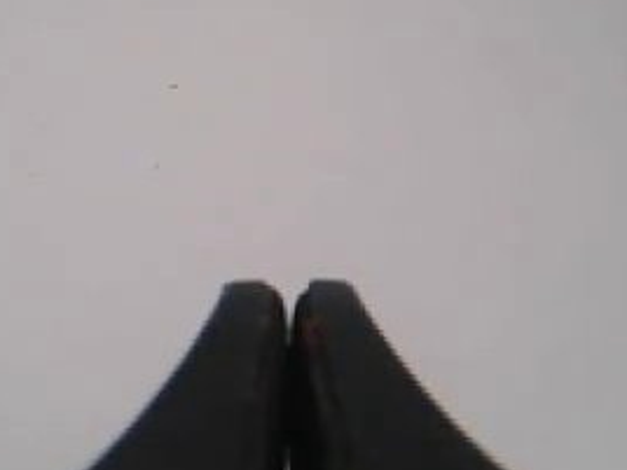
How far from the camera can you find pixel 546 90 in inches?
19.74

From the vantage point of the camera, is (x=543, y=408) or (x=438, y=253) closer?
(x=543, y=408)

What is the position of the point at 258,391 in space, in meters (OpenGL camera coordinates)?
(-0.004, -0.012, -0.093)

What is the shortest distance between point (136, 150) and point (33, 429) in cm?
14.8

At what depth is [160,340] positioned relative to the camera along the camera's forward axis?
1.252 ft

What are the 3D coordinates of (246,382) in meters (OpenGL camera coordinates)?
(-0.005, -0.012, -0.095)

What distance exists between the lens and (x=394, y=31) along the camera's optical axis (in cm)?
54.4

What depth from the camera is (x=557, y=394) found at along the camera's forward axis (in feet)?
1.194

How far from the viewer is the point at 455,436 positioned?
0.291 ft

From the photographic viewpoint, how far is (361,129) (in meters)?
0.478

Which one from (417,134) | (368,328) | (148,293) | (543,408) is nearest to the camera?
(368,328)

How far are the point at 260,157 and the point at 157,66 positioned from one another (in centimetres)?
9.0

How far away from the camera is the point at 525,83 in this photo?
505 mm

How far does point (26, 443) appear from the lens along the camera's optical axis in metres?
0.349

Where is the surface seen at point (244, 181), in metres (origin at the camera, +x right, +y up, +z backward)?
(-0.027, 0.021, -0.450)

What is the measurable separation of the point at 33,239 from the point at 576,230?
7.79 inches

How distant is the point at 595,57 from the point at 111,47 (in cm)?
22.4

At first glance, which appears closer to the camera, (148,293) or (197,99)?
(148,293)

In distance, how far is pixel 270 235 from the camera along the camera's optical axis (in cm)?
42.4

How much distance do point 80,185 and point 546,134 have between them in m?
0.189

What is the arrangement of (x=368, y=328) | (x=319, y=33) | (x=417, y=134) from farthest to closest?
(x=319, y=33), (x=417, y=134), (x=368, y=328)

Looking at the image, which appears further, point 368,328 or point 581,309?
point 581,309
